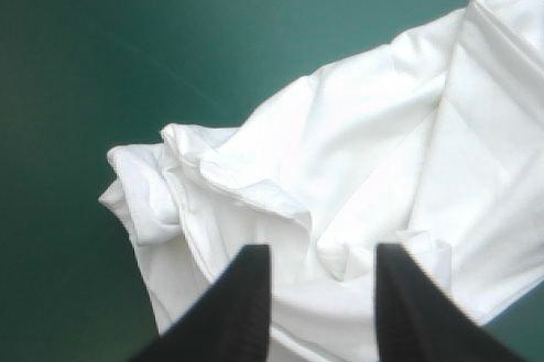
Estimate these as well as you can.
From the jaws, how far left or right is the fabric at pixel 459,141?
Right: 8.8 centimeters
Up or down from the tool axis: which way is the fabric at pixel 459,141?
Down
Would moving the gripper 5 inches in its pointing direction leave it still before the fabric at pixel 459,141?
Yes
